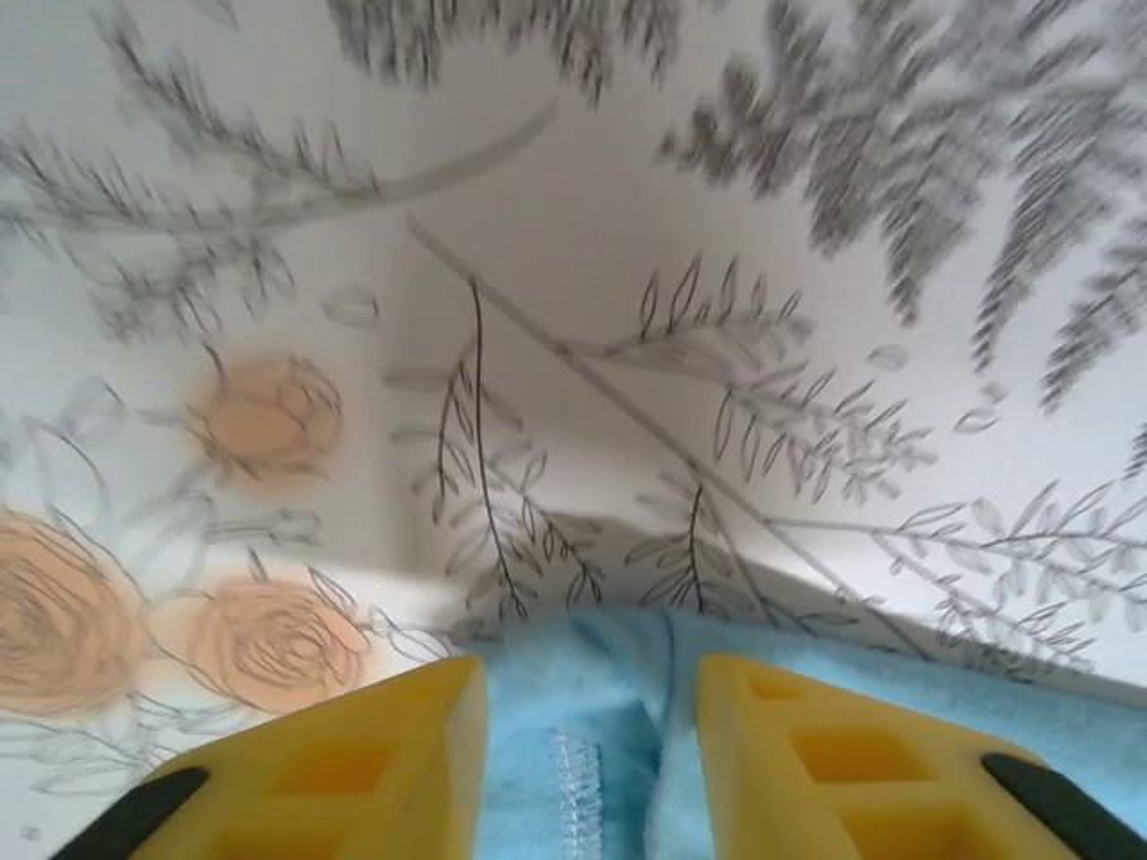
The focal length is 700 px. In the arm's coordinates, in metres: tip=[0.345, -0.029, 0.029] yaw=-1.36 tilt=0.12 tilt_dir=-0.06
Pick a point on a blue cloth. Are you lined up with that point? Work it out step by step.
Blue cloth: pixel (595, 778)
Spot straight below the gripper: (589, 628)
Offset right in the image ≈ 0.001 m
Offset up in the image ≈ -0.031 m
Image right, in the arm's axes = (cos(yaw), sin(yaw)) = (cos(-1.36), sin(-1.36)) = (0.209, -0.978)
Image up, in the arm's axes = (-sin(yaw), cos(yaw)) = (0.978, 0.209)
Move = offset right × image right + offset up × image up = 0.001 × (0.209, -0.978) + (-0.031) × (0.978, 0.209) = (-0.030, -0.007) m
Target = tip + move = (0.345, -0.029) + (-0.030, -0.007) = (0.315, -0.036) m
Length of the move = √((-0.030)² + (-0.007)²) = 0.031 m
Lined up (within 0.02 m)? 0.031 ≥ 0.02, so no
